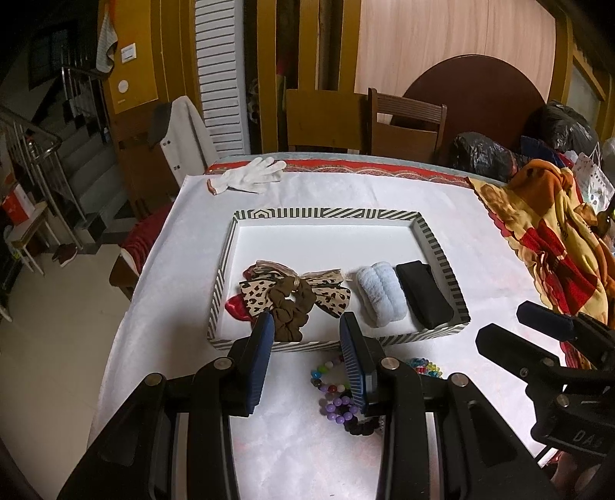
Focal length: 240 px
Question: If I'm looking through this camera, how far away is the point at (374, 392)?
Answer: 68mm

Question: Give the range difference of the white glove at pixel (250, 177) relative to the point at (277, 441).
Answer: 319mm

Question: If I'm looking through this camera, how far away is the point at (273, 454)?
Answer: 183mm

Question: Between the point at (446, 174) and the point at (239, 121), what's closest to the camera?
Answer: the point at (446, 174)

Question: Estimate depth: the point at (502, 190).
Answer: 562mm

